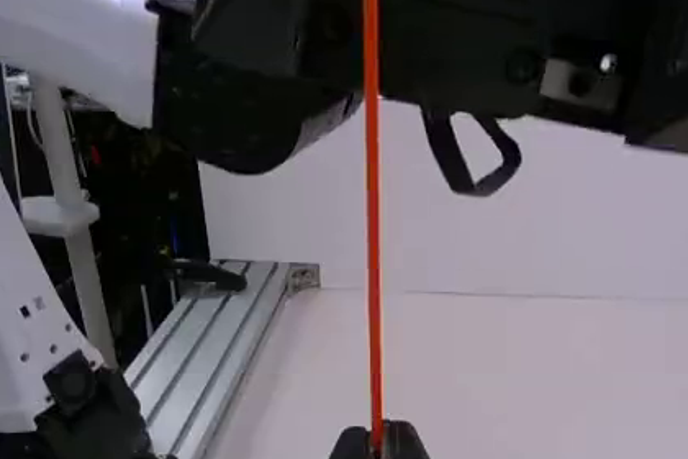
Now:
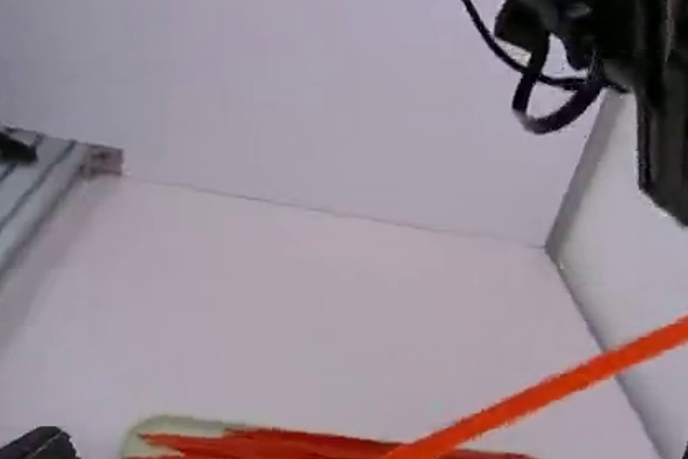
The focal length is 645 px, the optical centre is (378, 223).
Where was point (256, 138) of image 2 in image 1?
[441, 234]
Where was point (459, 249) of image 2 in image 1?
[673, 318]
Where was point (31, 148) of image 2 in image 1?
[241, 276]
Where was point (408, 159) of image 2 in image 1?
[600, 231]
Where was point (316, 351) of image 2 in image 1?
[536, 454]
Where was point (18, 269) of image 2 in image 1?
[244, 394]
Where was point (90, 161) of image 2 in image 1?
[292, 279]
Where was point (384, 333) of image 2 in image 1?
[606, 426]
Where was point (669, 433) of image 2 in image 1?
out of view
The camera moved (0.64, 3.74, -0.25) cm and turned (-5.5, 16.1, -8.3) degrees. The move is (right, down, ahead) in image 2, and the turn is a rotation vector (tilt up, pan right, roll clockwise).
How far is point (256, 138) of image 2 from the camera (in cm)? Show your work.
In image 1: (441, 234)
Lens distortion: small
Corrected for the turn = (441, 234) rotated by (5.5, -16.1, 8.3) degrees = (261, 167)
Parallax in y = 167 - 138 = 29 px
Pixels from centre = 167 - 223 = -56 px
Depth = (focal length × move down - pixels from centre × move ahead) / parallax = (645 × 3.74 - (-56) × (-0.25)) / 29 = (2412.3 - 14) / 29 = 2398.3 / 29 = 82.7 cm
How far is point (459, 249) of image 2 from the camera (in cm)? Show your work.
In image 1: (673, 318)
Lens distortion: small
Corrected for the turn = (673, 318) rotated by (5.5, -16.1, 8.3) degrees = (462, 276)
Parallax in y = 276 - 249 = 27 px
Pixels from centre = 276 - 223 = 53 px
Depth = (focal length × move down - pixels from centre × move ahead) / parallax = (645 × 3.74 - 53 × (-0.25)) / 27 = (2412.3 - (-13.25)) / 27 = 2425.55 / 27 = 89.8 cm
